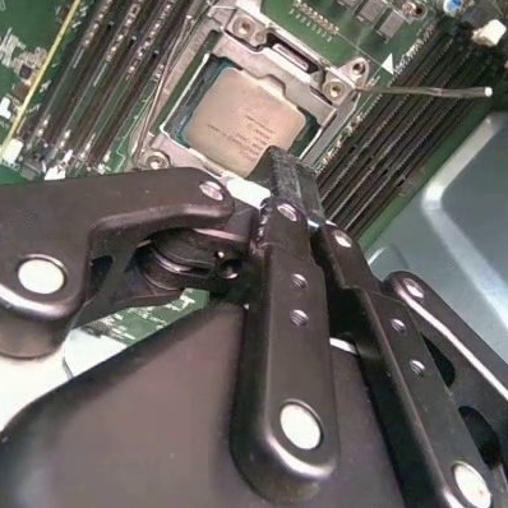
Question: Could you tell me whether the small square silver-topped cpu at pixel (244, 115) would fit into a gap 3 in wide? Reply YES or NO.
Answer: YES

